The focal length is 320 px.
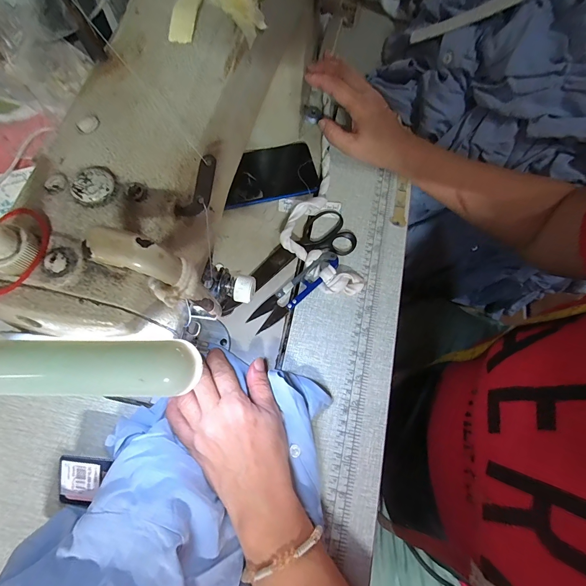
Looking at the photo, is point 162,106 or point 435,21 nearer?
point 162,106

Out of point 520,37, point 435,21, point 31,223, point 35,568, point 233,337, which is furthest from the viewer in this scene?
point 435,21

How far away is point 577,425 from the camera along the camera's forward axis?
0.224m

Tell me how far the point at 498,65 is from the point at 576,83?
3.39 inches

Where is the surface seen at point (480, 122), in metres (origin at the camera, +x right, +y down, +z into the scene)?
(0.240, -0.219, 0.412)

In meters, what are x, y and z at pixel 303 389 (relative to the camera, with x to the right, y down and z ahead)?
(0.010, 0.093, 0.311)

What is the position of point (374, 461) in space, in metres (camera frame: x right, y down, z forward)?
(0.078, 0.161, 0.307)

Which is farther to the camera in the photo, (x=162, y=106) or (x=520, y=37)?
(x=520, y=37)

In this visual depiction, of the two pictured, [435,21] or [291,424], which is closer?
[291,424]

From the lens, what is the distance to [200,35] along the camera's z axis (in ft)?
0.584

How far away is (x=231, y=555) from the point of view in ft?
0.830

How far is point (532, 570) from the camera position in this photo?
21.3cm

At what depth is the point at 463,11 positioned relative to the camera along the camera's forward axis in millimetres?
425

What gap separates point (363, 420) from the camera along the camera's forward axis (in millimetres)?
319

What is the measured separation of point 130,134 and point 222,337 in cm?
22.6

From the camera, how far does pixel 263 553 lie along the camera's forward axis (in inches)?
9.54

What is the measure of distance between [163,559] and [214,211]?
239mm

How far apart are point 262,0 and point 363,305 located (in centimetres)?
27.0

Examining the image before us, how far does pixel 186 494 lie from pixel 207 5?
1.072 feet

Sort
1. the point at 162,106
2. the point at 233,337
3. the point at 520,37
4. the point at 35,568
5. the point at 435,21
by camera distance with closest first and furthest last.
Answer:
the point at 162,106, the point at 35,568, the point at 233,337, the point at 520,37, the point at 435,21

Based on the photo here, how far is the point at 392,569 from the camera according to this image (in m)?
0.420

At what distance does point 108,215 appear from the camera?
14.0cm

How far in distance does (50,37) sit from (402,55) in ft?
1.445
